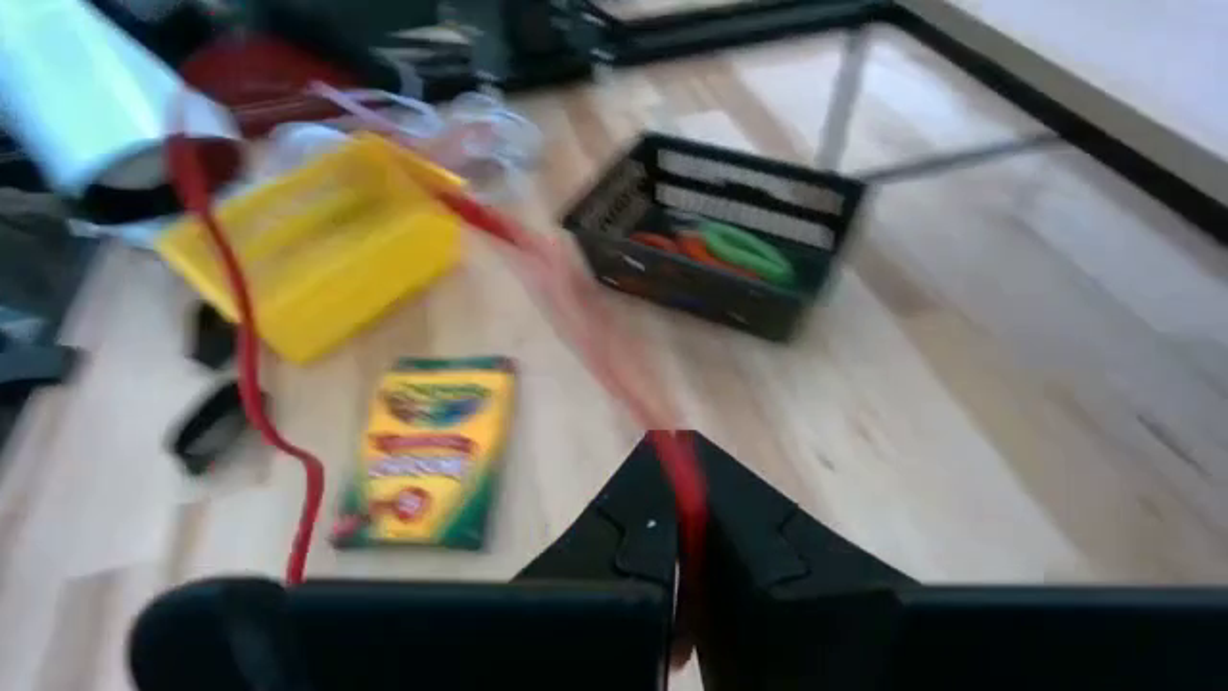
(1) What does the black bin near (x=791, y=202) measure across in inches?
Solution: 6.2
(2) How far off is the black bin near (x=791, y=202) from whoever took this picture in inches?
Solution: 15.6
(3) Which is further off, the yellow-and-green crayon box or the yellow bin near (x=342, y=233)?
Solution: yellow bin
